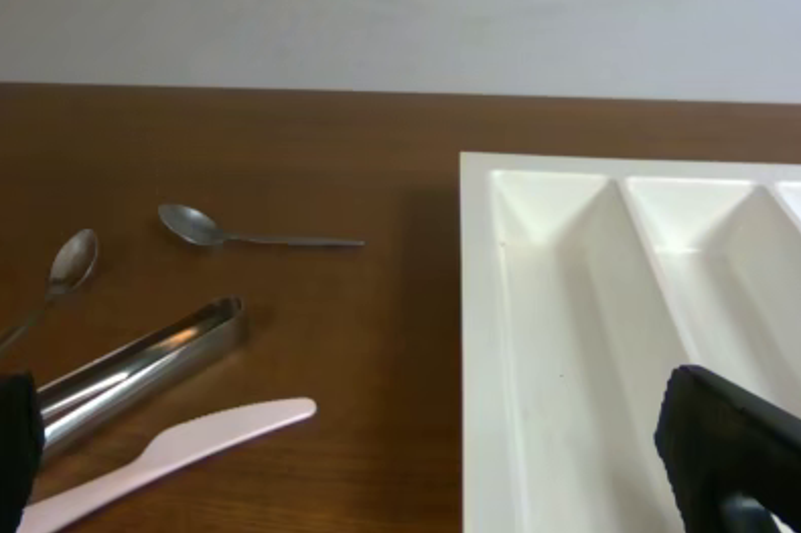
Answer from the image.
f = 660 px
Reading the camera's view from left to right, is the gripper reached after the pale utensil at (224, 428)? yes
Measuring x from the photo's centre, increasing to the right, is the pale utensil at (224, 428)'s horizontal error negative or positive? negative
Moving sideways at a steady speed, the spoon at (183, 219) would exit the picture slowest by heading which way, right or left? right
